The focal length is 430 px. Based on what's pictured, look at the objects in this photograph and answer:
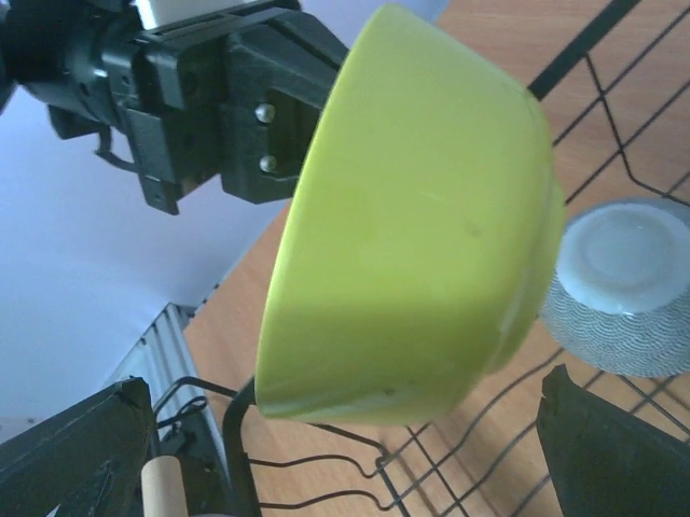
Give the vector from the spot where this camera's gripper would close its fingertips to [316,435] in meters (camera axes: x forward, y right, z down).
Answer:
(0.306, -0.025, 0.137)

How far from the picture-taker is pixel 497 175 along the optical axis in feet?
0.26

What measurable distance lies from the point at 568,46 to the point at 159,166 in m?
0.22

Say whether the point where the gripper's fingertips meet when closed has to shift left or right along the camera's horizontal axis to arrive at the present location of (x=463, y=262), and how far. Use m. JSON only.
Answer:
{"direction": "right", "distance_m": 0.021}

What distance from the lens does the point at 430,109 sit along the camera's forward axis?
79mm

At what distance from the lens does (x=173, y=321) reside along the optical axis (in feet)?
2.18

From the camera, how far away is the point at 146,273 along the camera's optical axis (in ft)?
2.15

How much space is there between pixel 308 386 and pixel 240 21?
0.13 m

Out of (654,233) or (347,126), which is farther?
(654,233)

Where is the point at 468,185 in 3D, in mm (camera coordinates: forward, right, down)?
(78, 23, -13)

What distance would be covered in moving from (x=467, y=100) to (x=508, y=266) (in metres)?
0.03

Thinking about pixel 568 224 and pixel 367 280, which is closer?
pixel 367 280

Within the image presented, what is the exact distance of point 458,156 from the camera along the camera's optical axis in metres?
0.08

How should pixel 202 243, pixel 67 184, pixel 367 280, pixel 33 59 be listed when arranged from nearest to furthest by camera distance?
pixel 367 280 → pixel 33 59 → pixel 67 184 → pixel 202 243

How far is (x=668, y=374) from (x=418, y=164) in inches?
9.51

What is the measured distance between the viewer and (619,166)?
0.34m

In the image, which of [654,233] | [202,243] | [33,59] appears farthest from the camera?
[202,243]

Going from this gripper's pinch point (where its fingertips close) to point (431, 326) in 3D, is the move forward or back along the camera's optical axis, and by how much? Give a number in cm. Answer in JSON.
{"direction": "back", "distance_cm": 1.8}

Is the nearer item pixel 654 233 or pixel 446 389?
pixel 446 389

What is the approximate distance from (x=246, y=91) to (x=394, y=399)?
11.7 centimetres

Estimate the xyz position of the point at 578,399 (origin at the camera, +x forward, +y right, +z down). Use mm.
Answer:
(80, 45, 27)

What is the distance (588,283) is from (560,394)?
0.18m

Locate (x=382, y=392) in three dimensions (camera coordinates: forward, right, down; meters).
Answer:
(0.085, 0.008, 0.027)

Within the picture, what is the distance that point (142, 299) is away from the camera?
2.209ft

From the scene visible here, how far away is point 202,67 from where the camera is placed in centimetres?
14.0

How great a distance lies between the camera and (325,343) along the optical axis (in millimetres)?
77

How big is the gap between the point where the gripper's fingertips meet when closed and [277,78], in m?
0.11
